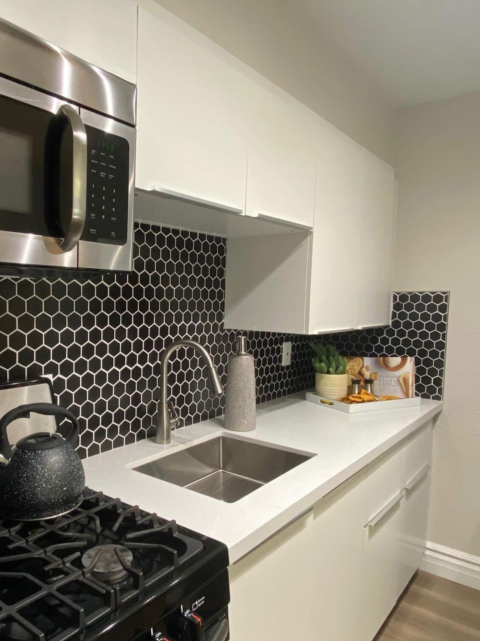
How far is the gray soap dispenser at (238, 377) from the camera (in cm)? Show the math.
Edges: (241, 333), (240, 432)
Real size: about 34.5 cm
Apparent size = sqrt((241 - 240)^2 + (432 - 333)^2) = 99 px
Focal length: about 480 px
Depth = focal length * real size / apparent size = 480 * 34.5 / 99 = 167.3 cm
